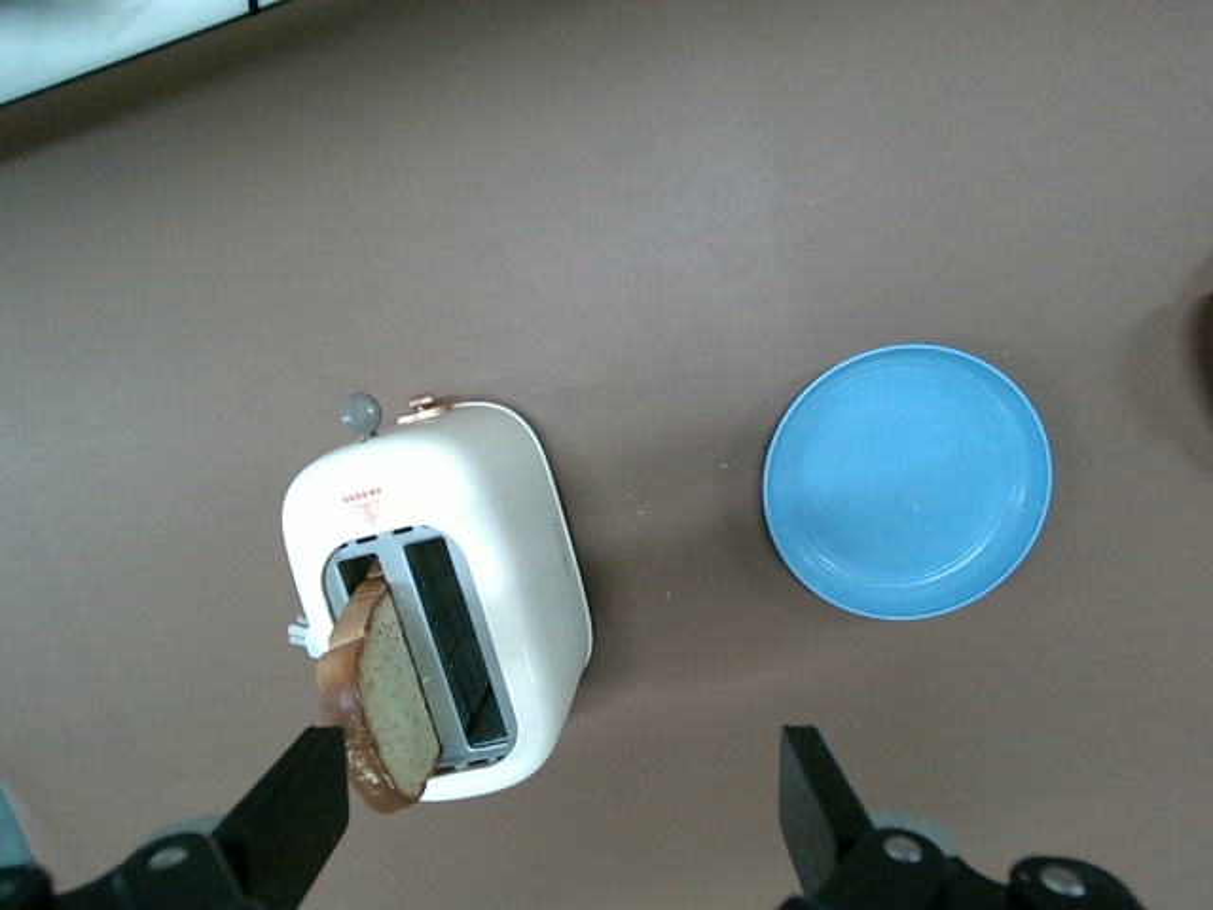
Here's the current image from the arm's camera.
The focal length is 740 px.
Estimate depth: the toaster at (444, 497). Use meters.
roughly 0.406m
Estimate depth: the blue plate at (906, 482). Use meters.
roughly 0.534m
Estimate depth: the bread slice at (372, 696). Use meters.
roughly 0.367m
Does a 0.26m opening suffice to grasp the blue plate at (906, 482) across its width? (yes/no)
yes
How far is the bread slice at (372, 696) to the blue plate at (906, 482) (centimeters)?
roughly 38.8cm
